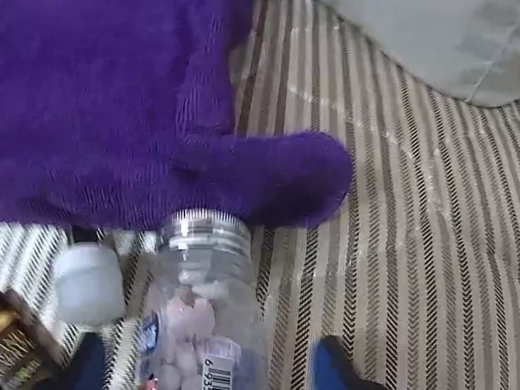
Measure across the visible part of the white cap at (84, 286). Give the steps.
True size ~ 2.3 cm
Endpoints: (53, 290), (122, 283)
Size in the image = sqrt((122 - 53)**2 + (290 - 283)**2) = 69 px
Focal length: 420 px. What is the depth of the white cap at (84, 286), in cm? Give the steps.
Depth = focal length * true size / size in the image = 420 * 2.3 / 69 = 14.0 cm
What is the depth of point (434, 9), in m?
0.155
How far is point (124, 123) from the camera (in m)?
0.180
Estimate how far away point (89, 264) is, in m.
0.131
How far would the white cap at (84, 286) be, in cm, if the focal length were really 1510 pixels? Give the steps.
Depth = focal length * true size / size in the image = 1510 * 2.3 / 69 = 50.3 cm
